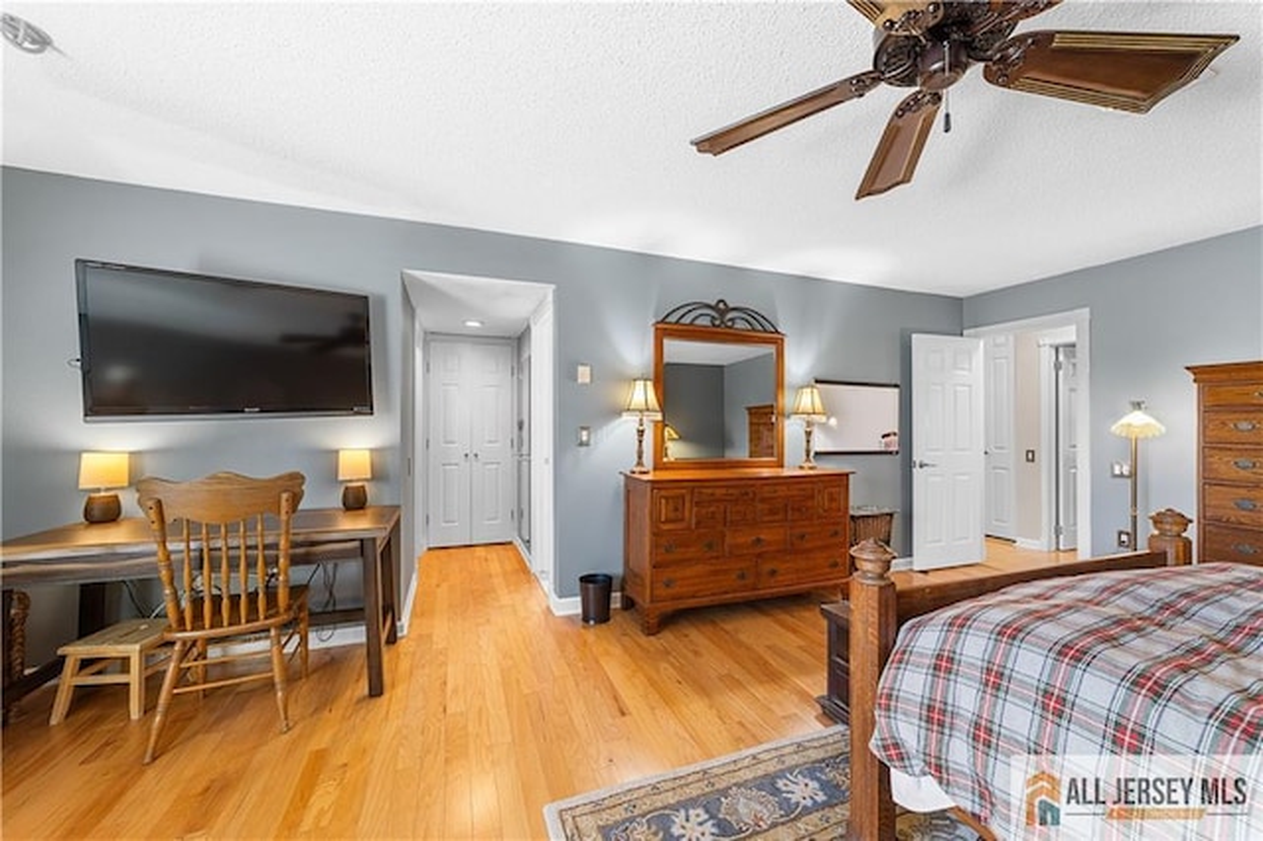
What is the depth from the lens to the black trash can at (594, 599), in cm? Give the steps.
Opposite edges: (595, 572), (595, 625)
Actual span across the view ≈ 32.3 cm
Span in the image = 625 − 572 = 53 px
Focal length ≈ 490 px
Distance = focal length × actual span / span in the image = 490 × 32.3 / 53 = 298.6 cm
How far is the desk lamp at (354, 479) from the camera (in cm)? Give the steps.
Opposite edges: (354, 448), (354, 510)
Actual span across the view ≈ 33.5 cm
Span in the image = 510 − 448 = 62 px
Distance = focal length × actual span / span in the image = 490 × 33.5 / 62 = 264.8 cm
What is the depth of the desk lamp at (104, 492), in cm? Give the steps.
Opposite edges: (104, 451), (104, 524)
Actual span across the view ≈ 33.5 cm
Span in the image = 524 − 451 = 73 px
Distance = focal length × actual span / span in the image = 490 × 33.5 / 73 = 224.9 cm
